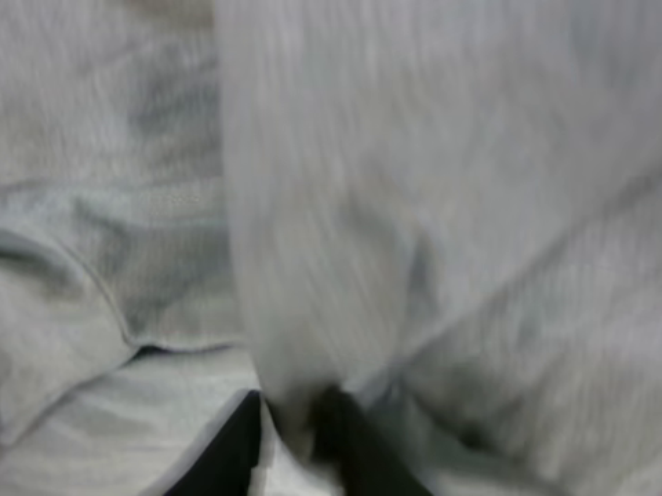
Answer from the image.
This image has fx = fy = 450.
Question: To aim the TCP right at the light-blue T-shirt at (415, 207), is that up or down in the image?
A: up B: down
Answer: A: up

Question: to reach the light-blue T-shirt at (415, 207) do the jaws go right?
A: No B: Yes
Answer: B: Yes

Question: if the hand moves 5 in straight ahead, does it still fall short of the light-blue T-shirt at (415, 207)
A: Yes B: No
Answer: B: No

